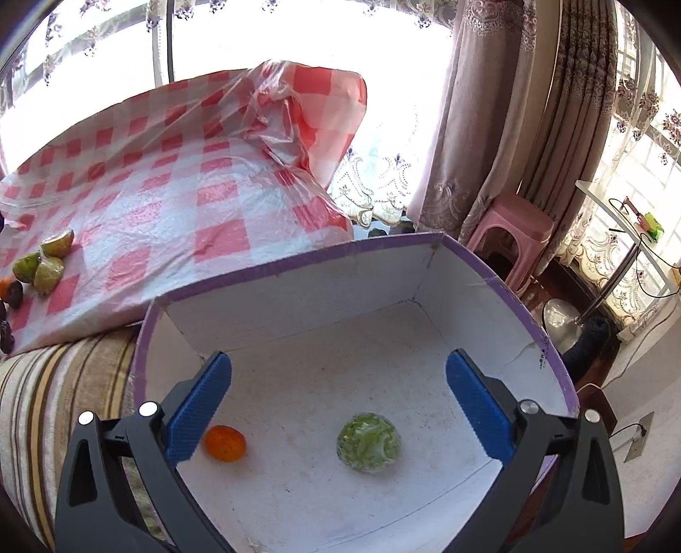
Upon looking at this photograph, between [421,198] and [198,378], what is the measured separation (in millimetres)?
1161

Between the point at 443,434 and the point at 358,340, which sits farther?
the point at 358,340

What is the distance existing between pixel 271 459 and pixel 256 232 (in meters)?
0.226

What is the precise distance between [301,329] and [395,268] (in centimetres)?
12.9

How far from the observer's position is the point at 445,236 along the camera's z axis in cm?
26.5

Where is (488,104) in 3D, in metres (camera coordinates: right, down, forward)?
(0.513, -0.607, 0.643)

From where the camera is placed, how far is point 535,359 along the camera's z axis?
7.52 inches

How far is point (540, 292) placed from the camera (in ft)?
3.949

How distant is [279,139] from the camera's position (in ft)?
1.145

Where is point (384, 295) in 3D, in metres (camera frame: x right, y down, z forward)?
(0.055, 0.019, 0.319)

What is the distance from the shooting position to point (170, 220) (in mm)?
266

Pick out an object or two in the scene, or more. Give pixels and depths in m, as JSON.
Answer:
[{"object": "purple-rimmed white box", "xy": [426, 243], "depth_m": 0.272}, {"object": "checked cloth", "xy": [170, 192], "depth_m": 0.317}, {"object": "green wrapped fruit", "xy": [368, 441], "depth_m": 0.197}]

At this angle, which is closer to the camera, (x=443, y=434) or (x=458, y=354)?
(x=458, y=354)

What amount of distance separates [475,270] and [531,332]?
0.088 meters

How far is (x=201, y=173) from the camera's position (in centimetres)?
35.6

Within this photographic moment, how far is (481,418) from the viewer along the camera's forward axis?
0.072 metres

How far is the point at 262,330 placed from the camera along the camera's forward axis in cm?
27.5

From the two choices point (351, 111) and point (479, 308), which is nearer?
point (479, 308)
